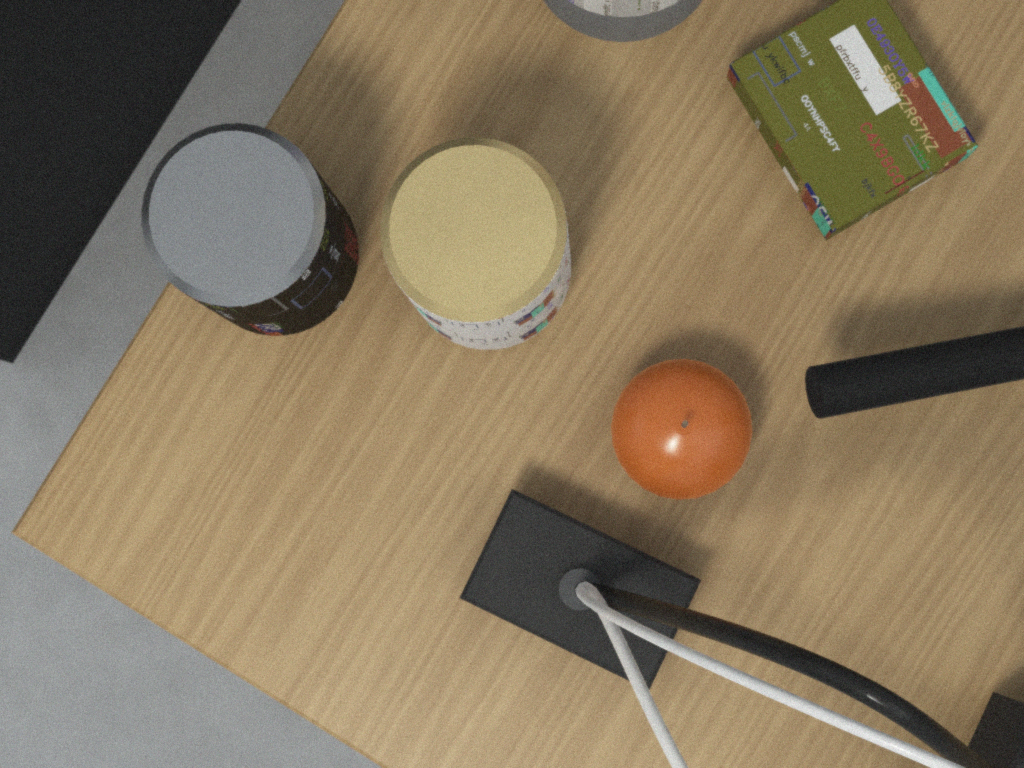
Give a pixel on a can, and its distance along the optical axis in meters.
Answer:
(478, 242), 0.719 meters

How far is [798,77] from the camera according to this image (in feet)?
2.64

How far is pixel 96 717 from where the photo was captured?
1723 millimetres

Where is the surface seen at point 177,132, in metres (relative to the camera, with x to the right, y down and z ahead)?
(-0.323, -0.243, 1.769)

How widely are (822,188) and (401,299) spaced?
194 millimetres

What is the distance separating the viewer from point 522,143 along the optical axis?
0.83m

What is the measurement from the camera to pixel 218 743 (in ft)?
5.63

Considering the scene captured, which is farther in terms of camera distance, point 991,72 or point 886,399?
point 991,72

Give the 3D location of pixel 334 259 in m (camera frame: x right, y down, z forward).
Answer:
(-0.074, -0.052, 0.766)

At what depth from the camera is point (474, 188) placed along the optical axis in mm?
721

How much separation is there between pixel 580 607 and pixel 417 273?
0.535ft

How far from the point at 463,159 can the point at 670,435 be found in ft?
0.48

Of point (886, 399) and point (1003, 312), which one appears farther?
point (1003, 312)

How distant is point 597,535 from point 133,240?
3.532 feet

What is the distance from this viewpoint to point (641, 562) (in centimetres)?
78.1

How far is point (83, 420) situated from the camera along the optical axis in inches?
32.79

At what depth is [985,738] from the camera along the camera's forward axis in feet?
2.54

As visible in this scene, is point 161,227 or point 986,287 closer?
point 161,227
